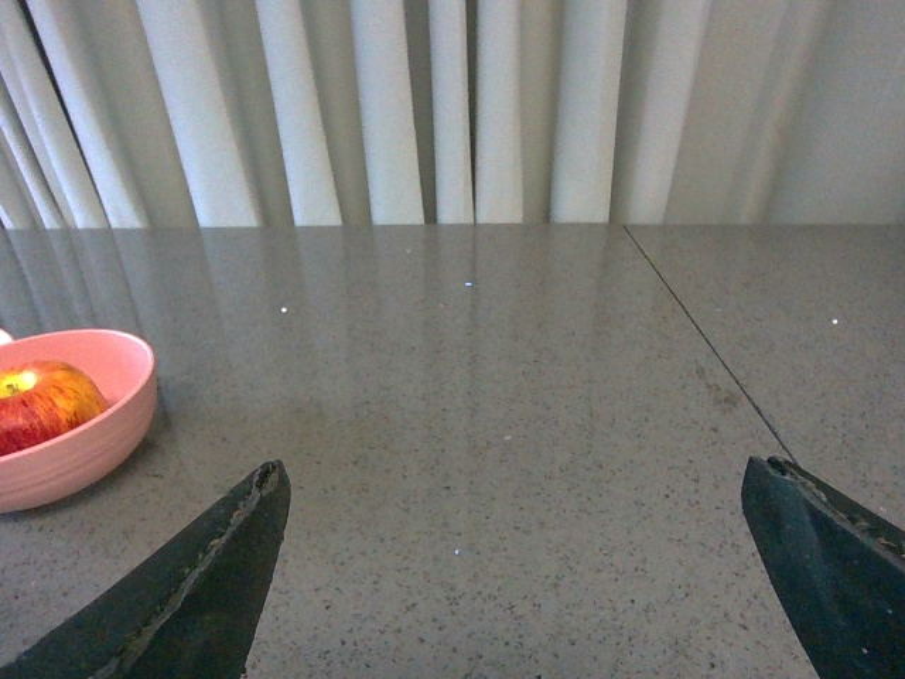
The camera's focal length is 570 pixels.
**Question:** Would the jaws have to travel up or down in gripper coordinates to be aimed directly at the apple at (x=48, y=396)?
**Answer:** down

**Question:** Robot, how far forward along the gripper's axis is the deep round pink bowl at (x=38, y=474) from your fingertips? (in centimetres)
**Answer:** 12.7 cm

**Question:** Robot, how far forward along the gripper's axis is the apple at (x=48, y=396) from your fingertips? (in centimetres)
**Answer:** 16.7 cm

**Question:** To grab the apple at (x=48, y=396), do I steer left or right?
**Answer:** left

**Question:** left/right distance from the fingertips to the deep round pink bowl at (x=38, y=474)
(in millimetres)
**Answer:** 209 mm left

